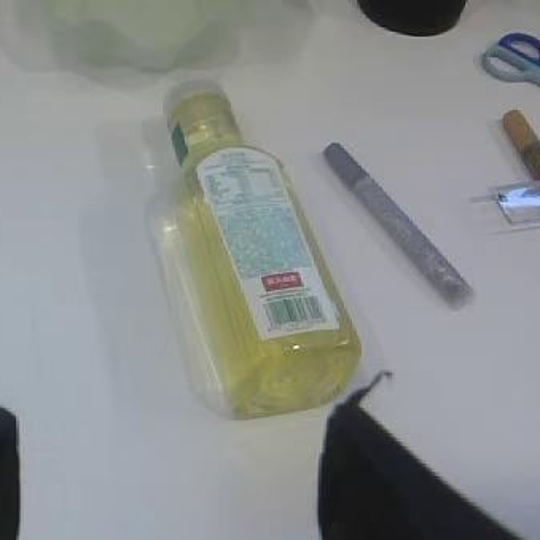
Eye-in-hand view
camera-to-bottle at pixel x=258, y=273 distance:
14.4 inches.
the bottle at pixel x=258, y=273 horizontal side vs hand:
Right.
